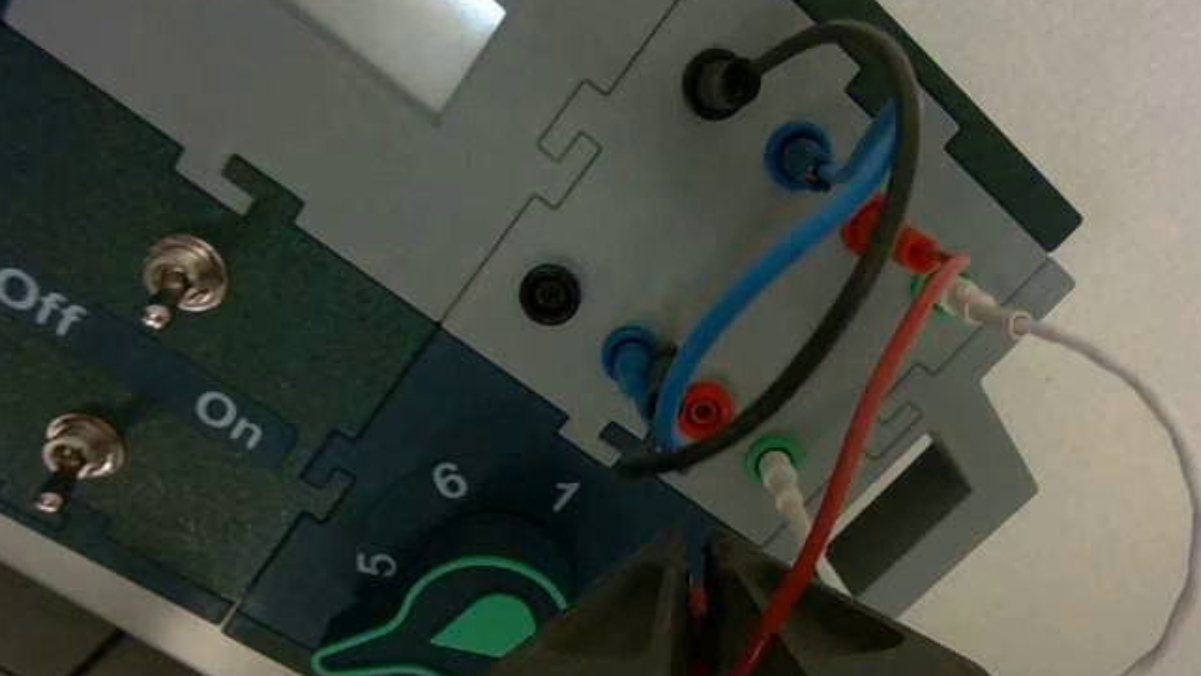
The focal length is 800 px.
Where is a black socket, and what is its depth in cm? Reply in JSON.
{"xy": [548, 291], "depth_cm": 17.7}
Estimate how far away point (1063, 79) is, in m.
0.244
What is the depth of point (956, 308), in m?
0.167
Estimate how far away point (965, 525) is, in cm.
21.0
